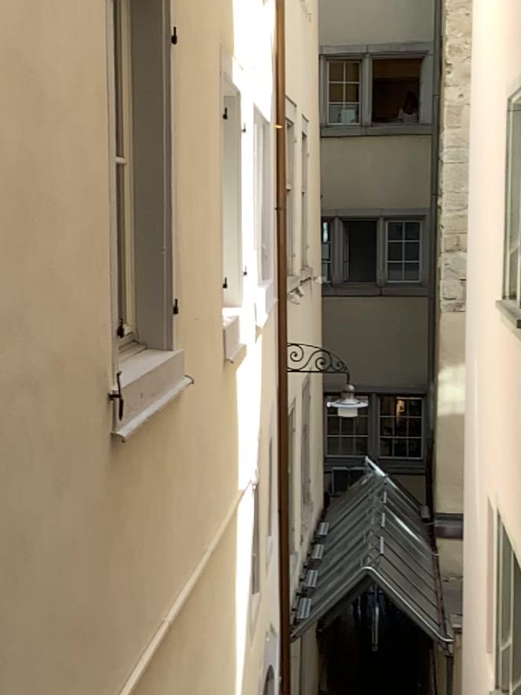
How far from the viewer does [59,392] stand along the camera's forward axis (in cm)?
353

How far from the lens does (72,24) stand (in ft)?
11.9

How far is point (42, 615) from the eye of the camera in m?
3.34

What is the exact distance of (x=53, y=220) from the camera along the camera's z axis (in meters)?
3.42

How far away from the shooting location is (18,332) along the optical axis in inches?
121

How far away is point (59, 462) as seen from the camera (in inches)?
140
